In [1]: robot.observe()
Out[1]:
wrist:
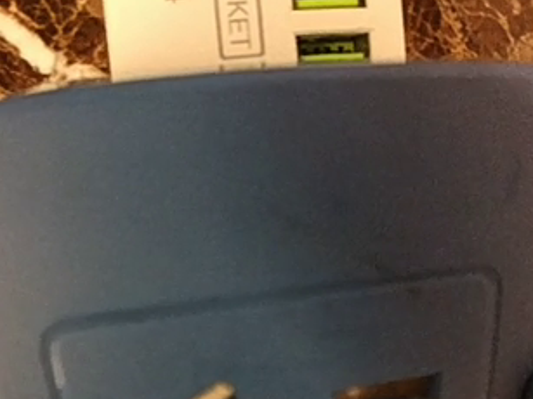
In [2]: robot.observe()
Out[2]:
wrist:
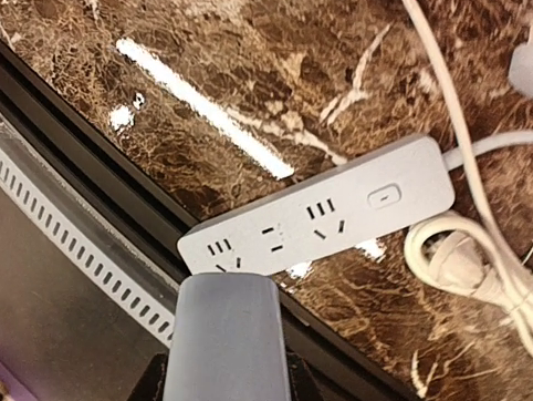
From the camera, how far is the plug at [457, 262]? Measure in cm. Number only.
18
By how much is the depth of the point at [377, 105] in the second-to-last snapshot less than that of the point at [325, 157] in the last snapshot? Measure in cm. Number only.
19
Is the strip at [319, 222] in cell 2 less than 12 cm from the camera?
no
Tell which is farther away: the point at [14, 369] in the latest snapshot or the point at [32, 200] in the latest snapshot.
point at [14, 369] in the latest snapshot
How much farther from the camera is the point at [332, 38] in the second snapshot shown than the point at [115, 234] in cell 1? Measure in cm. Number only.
17
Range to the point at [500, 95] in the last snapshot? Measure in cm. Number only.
19
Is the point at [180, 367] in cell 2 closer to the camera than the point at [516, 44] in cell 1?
yes
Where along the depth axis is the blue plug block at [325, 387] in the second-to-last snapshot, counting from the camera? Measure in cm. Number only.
4
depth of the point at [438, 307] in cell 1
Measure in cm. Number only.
4
